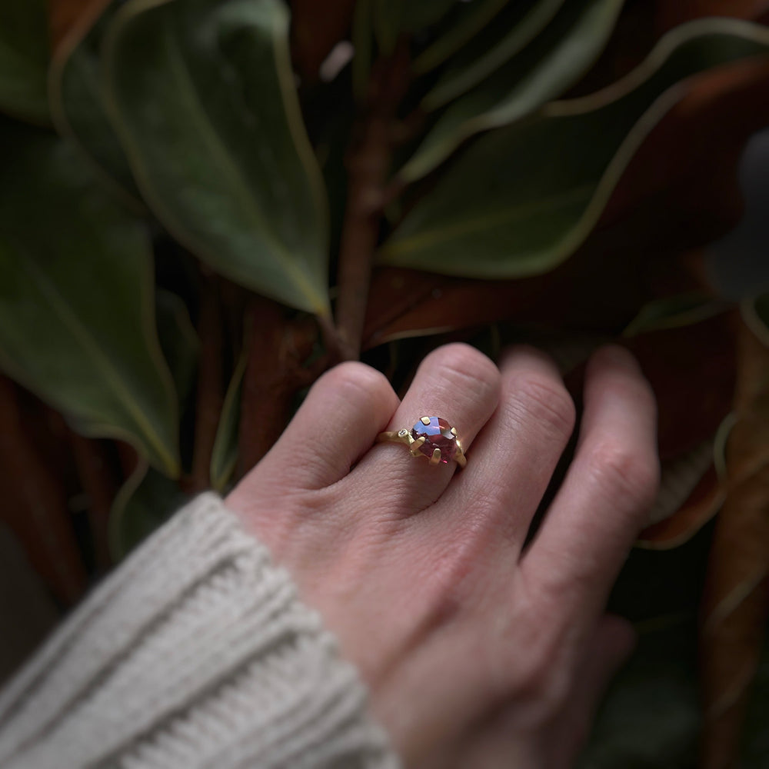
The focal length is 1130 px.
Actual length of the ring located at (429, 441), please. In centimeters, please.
It's 2.1 centimeters long.
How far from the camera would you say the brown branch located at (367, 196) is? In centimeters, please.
I'd estimate 30.2 centimeters.
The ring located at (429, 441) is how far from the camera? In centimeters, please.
About 27.8 centimeters.
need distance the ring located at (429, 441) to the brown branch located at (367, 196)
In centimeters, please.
Somewhere around 7.1 centimeters.
